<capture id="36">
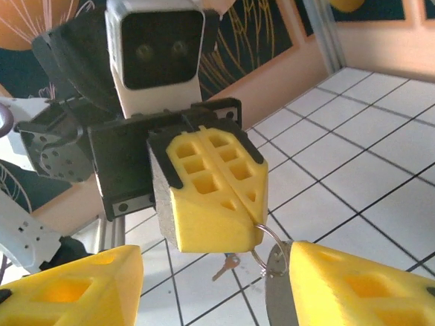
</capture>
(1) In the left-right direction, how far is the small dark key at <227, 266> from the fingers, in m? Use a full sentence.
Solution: The lateral shift required before the jaws line up with the small dark key at <227, 266> is 0.025 metres right.
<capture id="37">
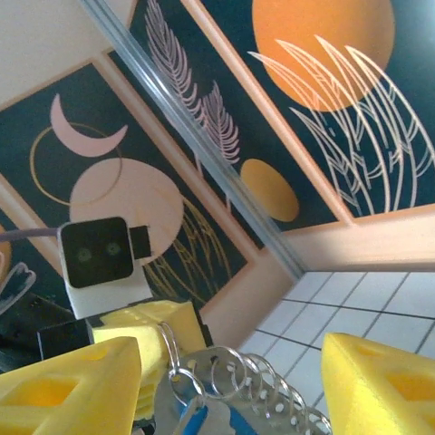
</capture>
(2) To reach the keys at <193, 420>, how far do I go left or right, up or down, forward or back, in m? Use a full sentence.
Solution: In the end effector's own frame, reaching the keys at <193, 420> takes a move of 0.014 metres left, 0.059 metres down and 0.022 metres forward.
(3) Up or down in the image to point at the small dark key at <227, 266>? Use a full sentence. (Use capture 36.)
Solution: To point straight at the small dark key at <227, 266>, the robot's hand shifts in its camera picture down.
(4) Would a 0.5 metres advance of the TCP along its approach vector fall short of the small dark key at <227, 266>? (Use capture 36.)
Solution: No
